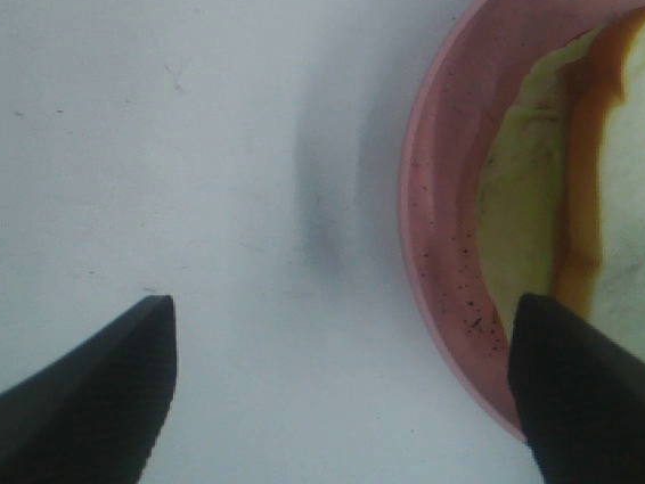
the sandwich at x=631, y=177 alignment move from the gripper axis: 9.7 cm right, 0.7 cm up
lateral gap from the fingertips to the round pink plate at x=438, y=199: 3.9 cm right
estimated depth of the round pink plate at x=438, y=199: 22.8 cm
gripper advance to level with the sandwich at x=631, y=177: 7.6 cm
